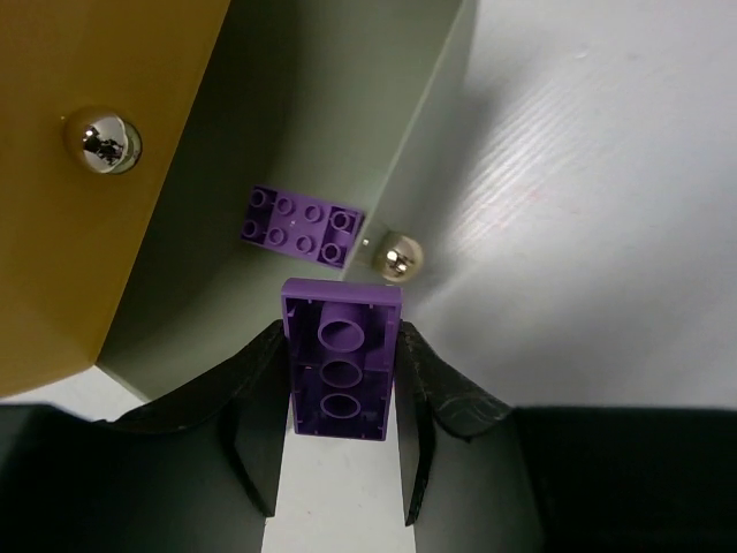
### The spot at pixel <276, 254> — depth in centimeters? Leave out the unit.
26

### How much distance lies between the spot at pixel <276, 254> and the spot at pixel <29, 154>, point to point in centimeters? Leave out the unit.
14

### Ranking the spot at pixel <309, 431> and the spot at pixel <158, 380> by distance from the camera, which comes out farther?
spot at pixel <158, 380>

### What is the direct line distance between the spot at pixel <195, 437> and the spot at pixel <309, 431> in centimeters? Leave out the unit.
10

### I'd like to know how much farther the spot at pixel <29, 154> is than the spot at pixel <195, 437> from where the camera is. (Unit: centimeters) Leave out the unit.
7

### Camera distance of the spot at pixel <385, 52> in centimeters? Leave out the unit.
25

### From where this photo was taken, how far away is the spot at pixel <392, 81> in centimeters? Leave out the unit.
25

